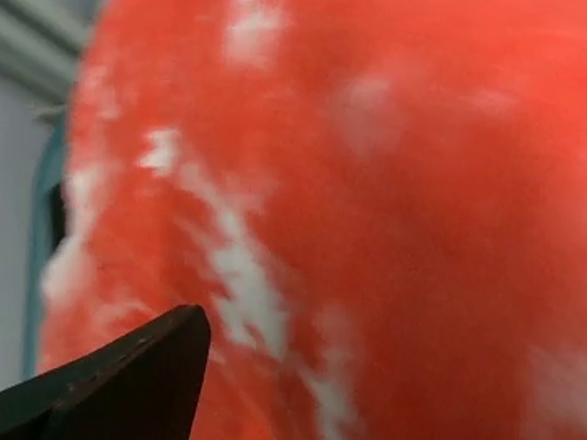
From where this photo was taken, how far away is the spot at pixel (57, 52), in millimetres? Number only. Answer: 353
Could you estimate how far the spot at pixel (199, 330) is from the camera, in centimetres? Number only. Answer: 14.7
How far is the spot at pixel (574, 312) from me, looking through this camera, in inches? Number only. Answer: 3.4
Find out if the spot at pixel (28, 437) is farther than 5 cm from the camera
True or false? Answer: true
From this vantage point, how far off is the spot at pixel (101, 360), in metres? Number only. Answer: 0.111
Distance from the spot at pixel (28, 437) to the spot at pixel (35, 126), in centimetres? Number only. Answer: 32.5
